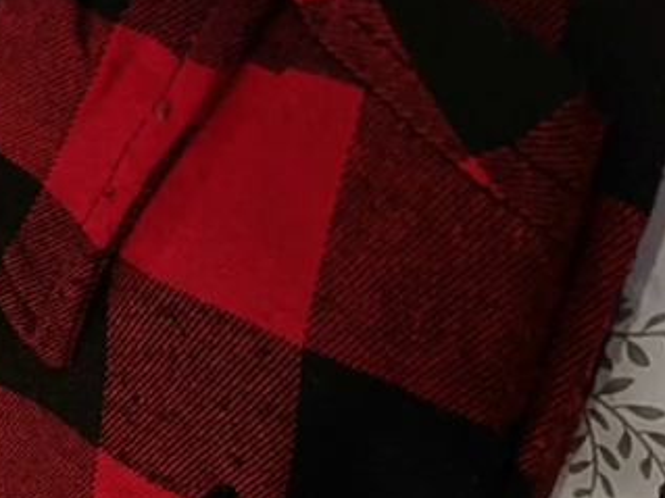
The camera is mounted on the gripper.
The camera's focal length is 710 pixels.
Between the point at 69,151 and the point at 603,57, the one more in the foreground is the point at 603,57.
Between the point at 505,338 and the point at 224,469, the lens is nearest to the point at 505,338.
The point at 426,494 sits 9.5 cm from the camera.
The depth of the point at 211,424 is 11.2 cm.
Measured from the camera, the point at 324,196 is 9.6 cm away.
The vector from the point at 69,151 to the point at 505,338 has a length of 7.6 cm.
